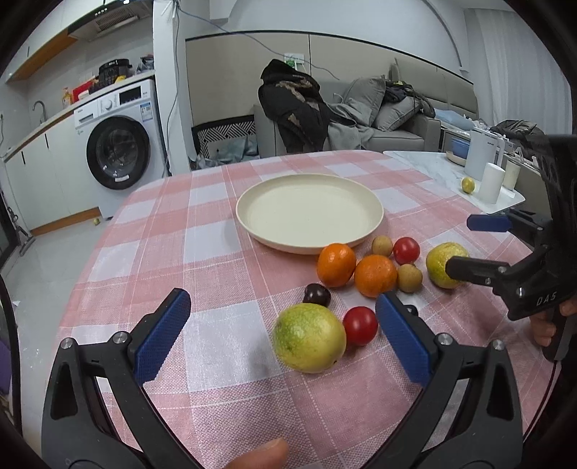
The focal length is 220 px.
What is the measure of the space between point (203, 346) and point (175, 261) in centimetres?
14.7

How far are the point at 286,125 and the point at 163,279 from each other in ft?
3.878

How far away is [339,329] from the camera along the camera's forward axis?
0.150 m

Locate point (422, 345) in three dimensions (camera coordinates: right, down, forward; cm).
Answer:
(5.1, 4.3, 6.1)

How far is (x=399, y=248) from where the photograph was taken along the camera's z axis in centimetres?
25.5

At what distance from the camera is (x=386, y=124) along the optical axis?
5.438ft

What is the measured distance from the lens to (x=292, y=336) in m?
0.146

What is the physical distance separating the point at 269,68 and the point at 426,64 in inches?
98.50

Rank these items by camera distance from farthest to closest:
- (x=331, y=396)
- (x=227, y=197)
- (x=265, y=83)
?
1. (x=265, y=83)
2. (x=227, y=197)
3. (x=331, y=396)

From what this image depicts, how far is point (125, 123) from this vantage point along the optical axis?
3.775ft

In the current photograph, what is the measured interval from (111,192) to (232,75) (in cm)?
161.8

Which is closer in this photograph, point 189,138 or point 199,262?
point 199,262

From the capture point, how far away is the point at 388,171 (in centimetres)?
54.3

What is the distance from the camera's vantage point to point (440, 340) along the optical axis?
0.194ft

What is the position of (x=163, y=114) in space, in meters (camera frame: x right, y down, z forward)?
(-0.855, -0.805, 1.279)

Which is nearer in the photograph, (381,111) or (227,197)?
(227,197)

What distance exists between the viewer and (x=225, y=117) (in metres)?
2.077

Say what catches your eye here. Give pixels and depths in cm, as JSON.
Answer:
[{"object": "dark coat", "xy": [299, 108], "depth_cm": 120.6}, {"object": "cream plate", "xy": [309, 211], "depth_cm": 37.6}, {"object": "yellow guava", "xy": [441, 262], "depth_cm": 20.4}, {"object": "marble side table", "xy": [450, 173], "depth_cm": 86.2}, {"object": "green-yellow guava", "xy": [308, 337], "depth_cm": 14.2}, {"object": "dark plum", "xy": [316, 294], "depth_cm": 21.0}]
